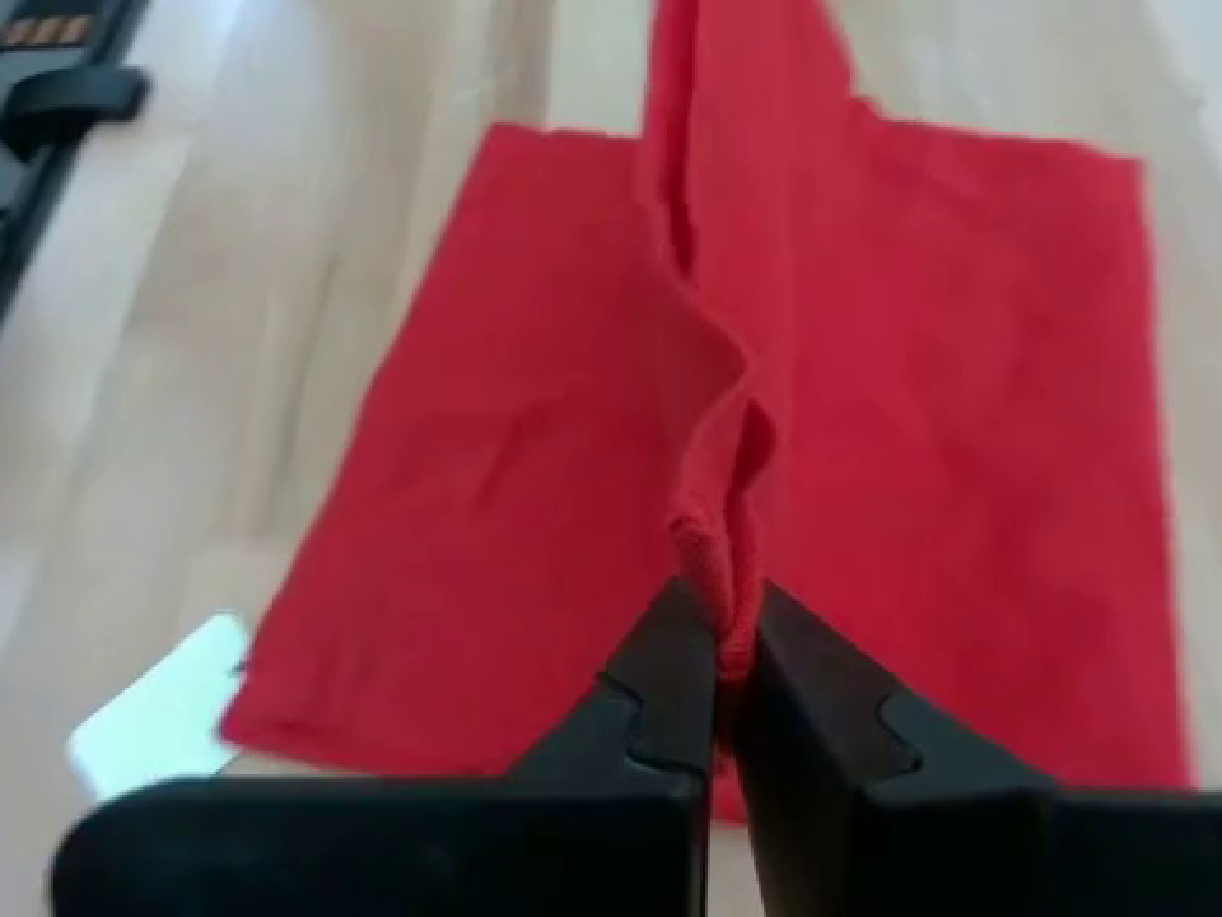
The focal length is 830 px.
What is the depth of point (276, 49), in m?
0.343
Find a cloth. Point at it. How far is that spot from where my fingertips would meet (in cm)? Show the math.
Where the fingertips would meet: pixel (728, 603), depth ~ 10.9 cm
Cloth: pixel (576, 454), depth ~ 24.0 cm
Forward = object depth - fingertip depth = 24.0 - 10.9 = 13.1 cm
Right of the fingertips ~ -3.1 cm
Down from the fingertips ~ -2.1 cm
Straight-line distance = sqrt(forward**2 + right**2 + down**2) = sqrt(13.1**2 + (-3.1)**2 + (-2.1)**2) = 13.6 cm
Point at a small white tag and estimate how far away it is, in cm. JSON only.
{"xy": [146, 742], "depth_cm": 21.0}
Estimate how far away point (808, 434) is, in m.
0.231
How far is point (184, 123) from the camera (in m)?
0.324
